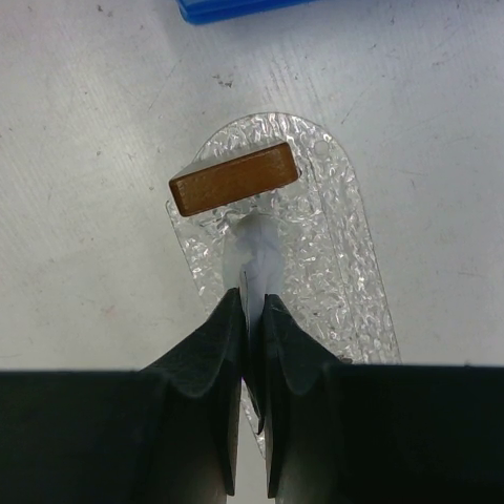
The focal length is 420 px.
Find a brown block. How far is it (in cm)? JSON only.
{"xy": [203, 188], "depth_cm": 19.2}
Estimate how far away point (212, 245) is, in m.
0.286
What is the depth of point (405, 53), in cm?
25.2
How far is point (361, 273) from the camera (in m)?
0.295
